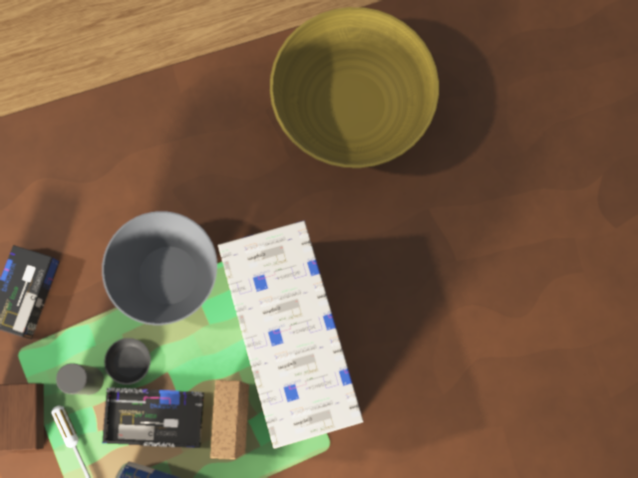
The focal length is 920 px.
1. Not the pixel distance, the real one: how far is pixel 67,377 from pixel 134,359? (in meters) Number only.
0.09
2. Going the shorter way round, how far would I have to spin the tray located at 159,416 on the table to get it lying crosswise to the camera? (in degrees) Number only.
3
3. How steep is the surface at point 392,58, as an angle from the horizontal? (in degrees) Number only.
49
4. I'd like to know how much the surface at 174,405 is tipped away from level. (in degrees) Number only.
0
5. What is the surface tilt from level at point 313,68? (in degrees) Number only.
42
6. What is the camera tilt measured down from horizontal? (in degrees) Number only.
80
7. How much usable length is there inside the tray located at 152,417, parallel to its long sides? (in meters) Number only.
0.10
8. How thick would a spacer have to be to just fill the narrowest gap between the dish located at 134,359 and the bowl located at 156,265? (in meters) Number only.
0.03
